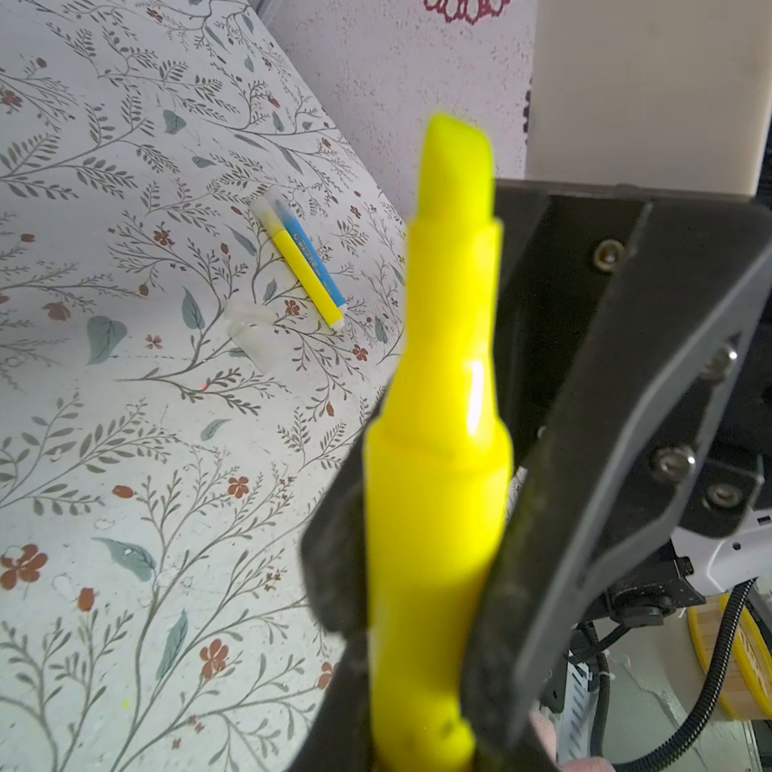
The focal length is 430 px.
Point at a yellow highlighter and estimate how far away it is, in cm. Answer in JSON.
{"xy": [261, 207], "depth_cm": 38.0}
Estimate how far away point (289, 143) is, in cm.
46.9
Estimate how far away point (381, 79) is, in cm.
62.3
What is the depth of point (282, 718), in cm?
22.7
